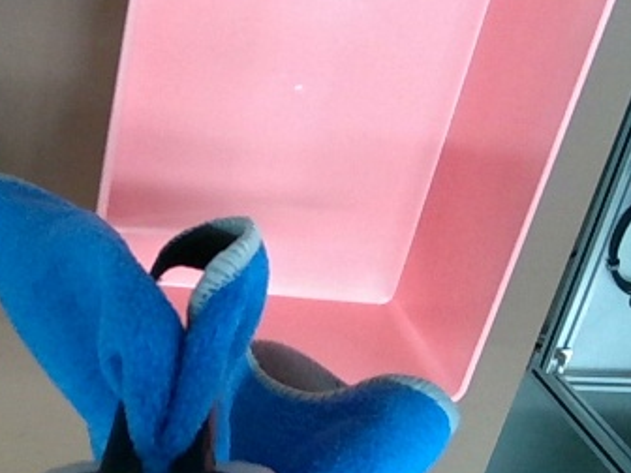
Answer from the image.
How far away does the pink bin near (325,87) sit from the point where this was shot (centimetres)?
46.2 centimetres.
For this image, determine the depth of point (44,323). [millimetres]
165 millimetres.
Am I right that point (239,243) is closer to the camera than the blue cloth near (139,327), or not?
No.
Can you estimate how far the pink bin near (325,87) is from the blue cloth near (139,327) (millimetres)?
345 millimetres.
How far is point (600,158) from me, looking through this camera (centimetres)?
54.4 centimetres.
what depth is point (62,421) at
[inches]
20.9 inches.
